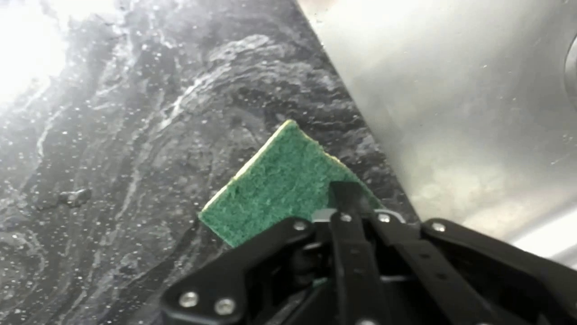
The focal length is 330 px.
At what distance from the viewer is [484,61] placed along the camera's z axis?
12.22 inches

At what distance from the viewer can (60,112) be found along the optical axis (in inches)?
6.94

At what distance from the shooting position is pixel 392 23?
29.8cm

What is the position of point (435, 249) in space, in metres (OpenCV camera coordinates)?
(0.045, 0.026, 0.101)

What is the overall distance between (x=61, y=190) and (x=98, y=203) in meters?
0.021

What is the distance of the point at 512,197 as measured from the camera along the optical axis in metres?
0.335

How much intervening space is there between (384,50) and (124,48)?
224mm

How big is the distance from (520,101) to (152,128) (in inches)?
13.08

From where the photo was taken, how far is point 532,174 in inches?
13.04

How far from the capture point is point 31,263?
195 millimetres

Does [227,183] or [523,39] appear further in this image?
[523,39]

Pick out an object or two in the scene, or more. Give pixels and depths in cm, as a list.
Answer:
- countertop [149,148]: 18.2 cm
- sponge [282,183]: 17.4 cm

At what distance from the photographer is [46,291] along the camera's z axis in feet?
0.652

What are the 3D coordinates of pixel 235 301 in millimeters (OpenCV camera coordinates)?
(-14, 36, 86)

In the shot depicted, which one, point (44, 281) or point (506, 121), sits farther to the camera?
point (506, 121)

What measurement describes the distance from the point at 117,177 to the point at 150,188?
0.062ft

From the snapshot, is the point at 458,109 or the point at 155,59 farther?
the point at 458,109

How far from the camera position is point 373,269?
0.091 m
